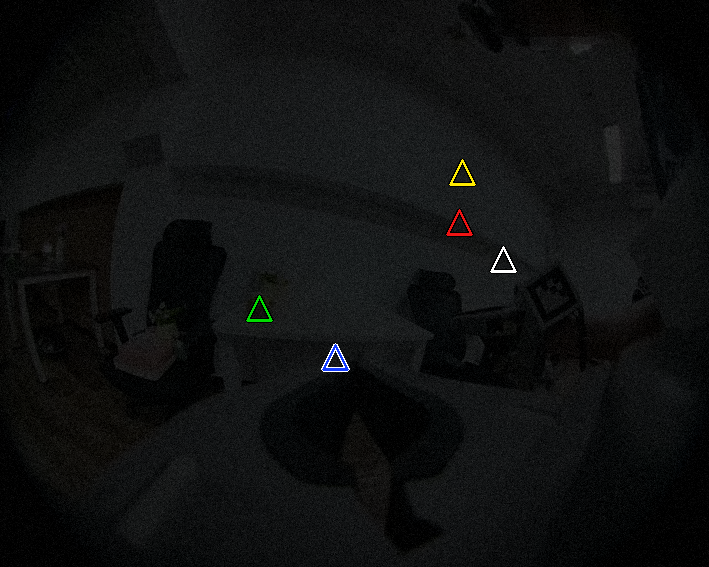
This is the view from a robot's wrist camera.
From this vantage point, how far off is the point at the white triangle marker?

68.0 in or so.

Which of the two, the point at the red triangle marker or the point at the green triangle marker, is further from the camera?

The point at the red triangle marker, I'd say.

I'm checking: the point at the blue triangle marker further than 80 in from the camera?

no

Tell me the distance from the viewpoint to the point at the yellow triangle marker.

It's roughly 48.0 in from the lens.

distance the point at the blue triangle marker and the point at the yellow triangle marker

It's about 76.5 in.

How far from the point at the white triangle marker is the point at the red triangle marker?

I get 46.2 in.

